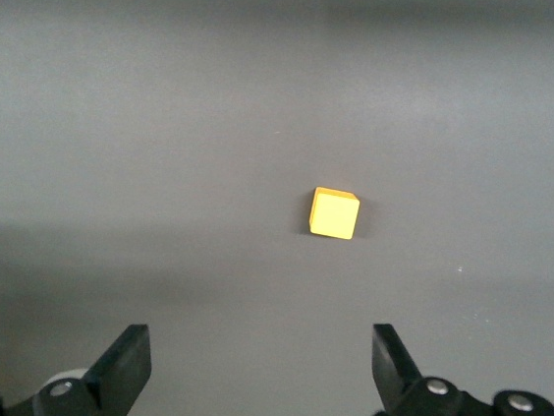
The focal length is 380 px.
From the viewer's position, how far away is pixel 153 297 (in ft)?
1.776

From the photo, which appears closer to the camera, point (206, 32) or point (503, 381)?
point (206, 32)

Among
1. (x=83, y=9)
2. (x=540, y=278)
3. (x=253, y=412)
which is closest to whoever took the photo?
(x=83, y=9)

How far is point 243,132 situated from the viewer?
49.1 cm

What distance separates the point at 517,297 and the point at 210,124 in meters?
0.480

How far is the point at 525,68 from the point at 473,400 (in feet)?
1.618

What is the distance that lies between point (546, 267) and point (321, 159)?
0.342 m

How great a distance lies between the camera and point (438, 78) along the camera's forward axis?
1.540 ft

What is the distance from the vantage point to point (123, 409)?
12.5 cm

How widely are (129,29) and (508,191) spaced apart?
1.737 ft

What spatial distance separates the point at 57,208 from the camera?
1.708 ft

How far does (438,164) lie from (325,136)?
0.497ft

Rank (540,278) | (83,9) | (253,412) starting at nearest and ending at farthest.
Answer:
(83,9) → (540,278) → (253,412)

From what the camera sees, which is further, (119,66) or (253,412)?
(253,412)

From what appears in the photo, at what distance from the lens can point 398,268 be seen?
1.706ft

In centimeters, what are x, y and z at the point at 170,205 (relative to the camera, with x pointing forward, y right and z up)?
(51.4, -14.4, 0.4)

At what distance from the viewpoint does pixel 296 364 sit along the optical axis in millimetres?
554

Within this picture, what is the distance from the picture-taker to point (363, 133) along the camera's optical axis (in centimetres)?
48.6

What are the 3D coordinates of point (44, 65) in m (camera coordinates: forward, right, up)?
(0.484, -0.299, 0.183)

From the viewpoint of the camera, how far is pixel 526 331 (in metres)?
0.532

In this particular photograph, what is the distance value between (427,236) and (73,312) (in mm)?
513

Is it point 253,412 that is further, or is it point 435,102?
point 253,412

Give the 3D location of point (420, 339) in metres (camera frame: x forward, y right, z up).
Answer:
(0.540, 0.205, -0.187)
